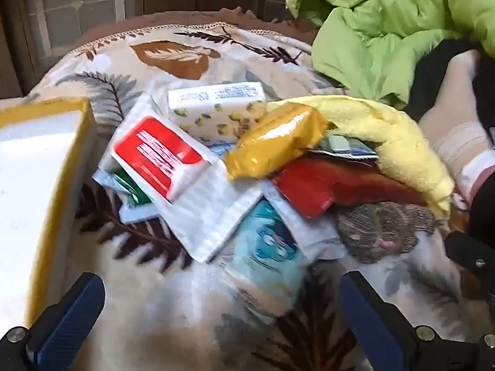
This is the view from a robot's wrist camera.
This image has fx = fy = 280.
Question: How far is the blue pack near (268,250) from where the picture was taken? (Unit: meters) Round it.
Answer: I'd estimate 0.18 m.

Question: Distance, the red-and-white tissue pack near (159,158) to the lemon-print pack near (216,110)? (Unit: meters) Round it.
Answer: Roughly 0.05 m.

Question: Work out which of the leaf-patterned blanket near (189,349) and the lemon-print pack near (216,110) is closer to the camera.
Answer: The leaf-patterned blanket is in front.

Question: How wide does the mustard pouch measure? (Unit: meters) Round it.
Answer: Maybe 0.04 m.

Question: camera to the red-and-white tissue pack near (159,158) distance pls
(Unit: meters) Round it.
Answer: I'd say 0.19 m.

